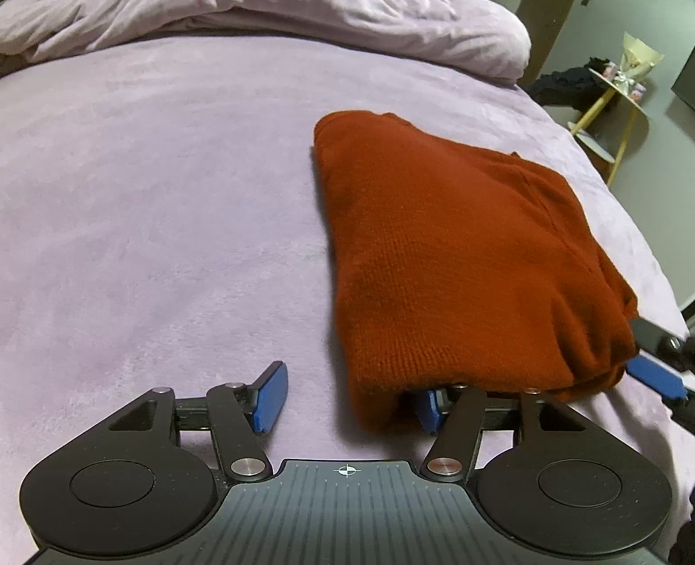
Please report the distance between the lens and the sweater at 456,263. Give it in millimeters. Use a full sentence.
From the look of it, the sweater at 456,263 is 139 millimeters from the camera.
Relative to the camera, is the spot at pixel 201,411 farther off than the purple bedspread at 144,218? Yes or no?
no
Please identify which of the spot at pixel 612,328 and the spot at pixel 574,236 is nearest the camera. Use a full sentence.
In the depth comparison of the spot at pixel 612,328 and the spot at pixel 574,236, the closer one is the spot at pixel 612,328.
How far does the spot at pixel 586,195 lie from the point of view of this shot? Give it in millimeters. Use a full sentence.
In this image, the depth of the spot at pixel 586,195 is roughly 386 millimeters.
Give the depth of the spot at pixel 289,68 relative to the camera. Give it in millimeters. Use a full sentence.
The estimated depth of the spot at pixel 289,68 from the camera is 420 millimeters.
